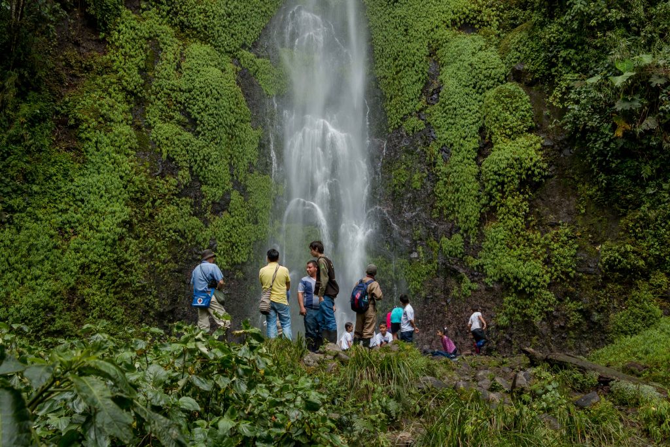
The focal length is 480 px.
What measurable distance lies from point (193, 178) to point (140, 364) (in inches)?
456

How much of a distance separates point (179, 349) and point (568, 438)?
3.79 meters

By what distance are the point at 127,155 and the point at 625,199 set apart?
1203 centimetres

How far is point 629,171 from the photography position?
1078cm

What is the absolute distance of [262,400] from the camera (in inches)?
104

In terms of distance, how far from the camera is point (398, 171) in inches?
627

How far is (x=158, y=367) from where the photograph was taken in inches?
86.5

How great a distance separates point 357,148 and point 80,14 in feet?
30.6

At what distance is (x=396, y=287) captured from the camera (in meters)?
14.5

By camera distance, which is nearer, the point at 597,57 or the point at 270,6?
the point at 597,57

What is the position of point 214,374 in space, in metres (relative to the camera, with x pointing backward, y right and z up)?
(-2.46, -0.62, -0.78)

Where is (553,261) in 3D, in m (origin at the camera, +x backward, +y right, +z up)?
(-11.59, 5.30, -0.92)

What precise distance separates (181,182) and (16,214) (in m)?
4.11

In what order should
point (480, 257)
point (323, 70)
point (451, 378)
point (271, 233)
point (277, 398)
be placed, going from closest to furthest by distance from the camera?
point (277, 398) < point (451, 378) < point (480, 257) < point (271, 233) < point (323, 70)

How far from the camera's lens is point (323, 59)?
1905cm

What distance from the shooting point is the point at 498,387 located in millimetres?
6762

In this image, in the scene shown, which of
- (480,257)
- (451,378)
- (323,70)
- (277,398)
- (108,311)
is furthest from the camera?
(323,70)

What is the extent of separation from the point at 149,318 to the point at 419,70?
11.7 metres

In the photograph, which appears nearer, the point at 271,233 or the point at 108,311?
the point at 108,311

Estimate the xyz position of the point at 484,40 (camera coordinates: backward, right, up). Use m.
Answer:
(-15.30, 4.79, 5.87)

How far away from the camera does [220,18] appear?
1600cm

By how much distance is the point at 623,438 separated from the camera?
14.8ft

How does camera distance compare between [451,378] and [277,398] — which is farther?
[451,378]
